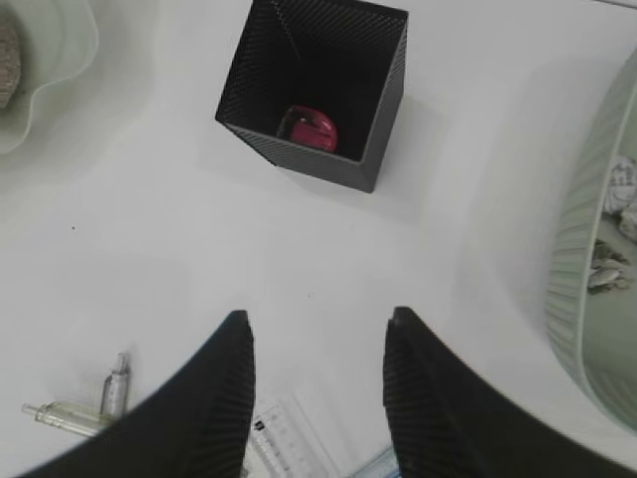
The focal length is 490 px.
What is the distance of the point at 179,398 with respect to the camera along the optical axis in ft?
0.262

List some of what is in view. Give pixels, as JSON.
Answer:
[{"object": "pen holder", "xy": [370, 100]}]

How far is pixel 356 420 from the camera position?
0.307 m

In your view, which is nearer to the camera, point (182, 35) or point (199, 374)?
point (199, 374)

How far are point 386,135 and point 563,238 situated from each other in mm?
114

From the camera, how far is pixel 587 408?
0.287 m

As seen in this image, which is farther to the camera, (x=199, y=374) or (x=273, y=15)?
(x=273, y=15)

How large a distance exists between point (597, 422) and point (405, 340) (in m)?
0.254

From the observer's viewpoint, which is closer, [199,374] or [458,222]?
[199,374]

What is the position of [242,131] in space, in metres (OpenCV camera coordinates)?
(-0.038, -0.043, 0.239)

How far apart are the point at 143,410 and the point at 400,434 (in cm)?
5.4

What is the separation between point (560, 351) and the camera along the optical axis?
23.8 cm

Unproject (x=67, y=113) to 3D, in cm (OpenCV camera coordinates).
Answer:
(-18.5, -7.8, 35.9)

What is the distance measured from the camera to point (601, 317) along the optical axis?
0.946ft

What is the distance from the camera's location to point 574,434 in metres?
0.287

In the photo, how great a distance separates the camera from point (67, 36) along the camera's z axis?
366 mm

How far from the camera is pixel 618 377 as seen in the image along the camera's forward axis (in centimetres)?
28.2

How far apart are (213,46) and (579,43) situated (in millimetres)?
241
